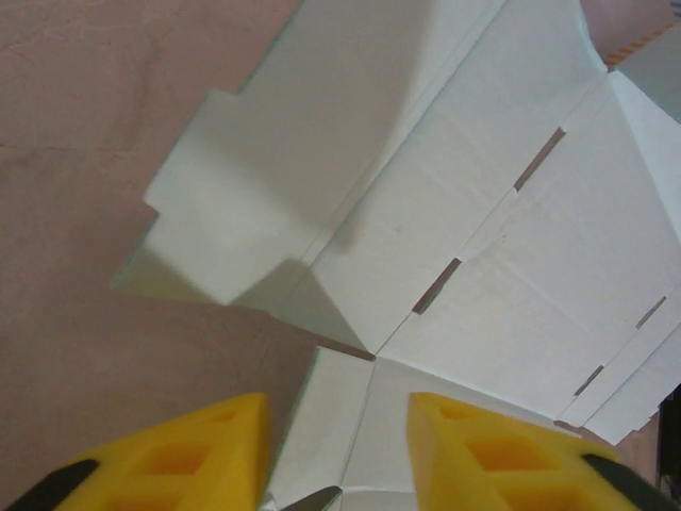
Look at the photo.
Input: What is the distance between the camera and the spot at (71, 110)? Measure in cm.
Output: 11.9
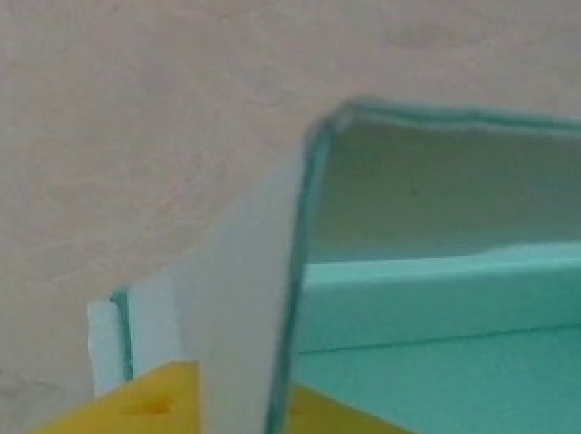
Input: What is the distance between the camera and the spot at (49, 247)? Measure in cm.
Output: 21.4
